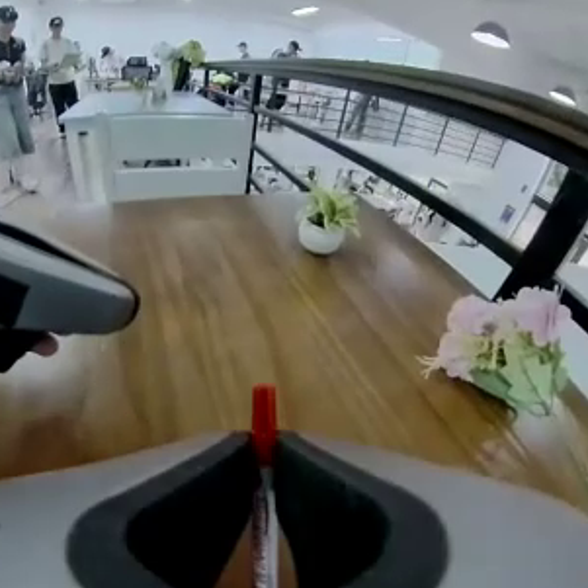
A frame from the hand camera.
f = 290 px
> Looking at the picture, what's the actual width of the small potted plant at <327, 213>?
Options: 35 millimeters | 71 millimeters | 18 millimeters | 142 millimeters
71 millimeters
> Tell me how far into the scene the red marker at <266, 419> sits, measured from the camera.
Options: 52 millimeters | 110 millimeters
110 millimeters
> camera to the small potted plant at <327, 213> distance pls
Options: 252 millimeters | 121 millimeters | 363 millimeters | 175 millimeters
363 millimeters
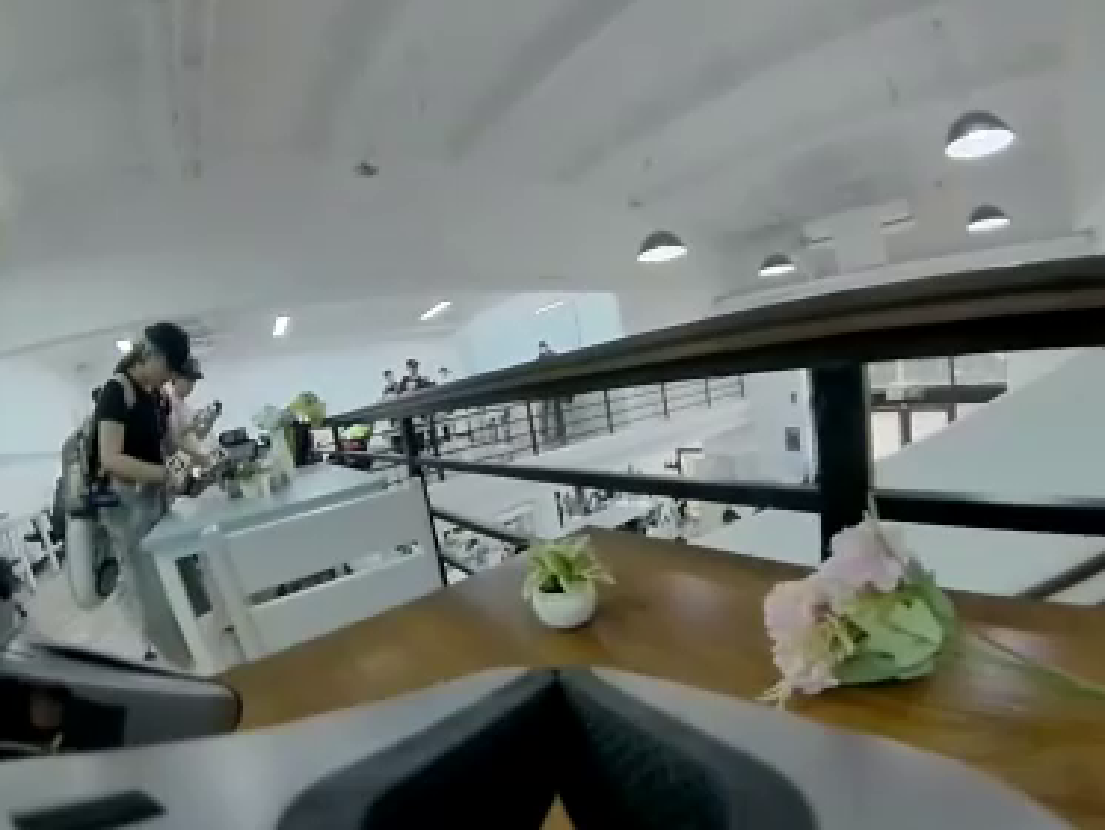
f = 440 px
> Tell me how far into the scene the railing at <899, 321> sits, measured from the camera.
Options: 204 millimeters | 365 millimeters | 654 millimeters
365 millimeters
> camera to the small potted plant at <561, 570> distance pls
Options: 260 millimeters | 410 millimeters | 165 millimeters
410 millimeters
